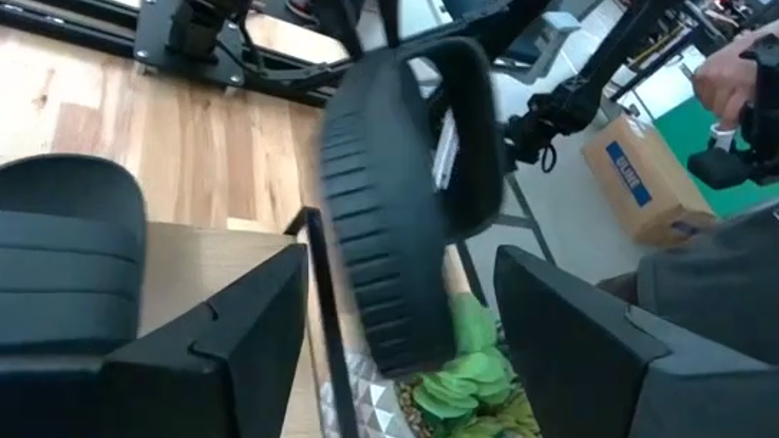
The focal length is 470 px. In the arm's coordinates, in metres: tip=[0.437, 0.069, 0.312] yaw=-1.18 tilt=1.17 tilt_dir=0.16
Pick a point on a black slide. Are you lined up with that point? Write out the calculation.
Black slide: pixel (26, 247)
Spot straight below the gripper: below the image
Error right in the image: about -0.103 m
Error up in the image: about 0.048 m
Image right, in the arm's axes = (cos(yaw), sin(yaw)) = (cos(-1.18), sin(-1.18)) = (0.381, -0.925)
Image up, in the arm's axes = (-sin(yaw), cos(yaw)) = (0.925, 0.381)
Move = error right * image right + error up * image up = -0.103 * (0.381, -0.925) + 0.048 * (0.925, 0.381) = (0.005, 0.114) m
Goal = tip + move = (0.437, 0.069) + (0.005, 0.114) = (0.442, 0.183) m
Distance to move = sqrt(0.005^2 + 0.114^2) = 0.114 m
Lined up (within 0.02 m)? 0.114 >= 0.02, so no
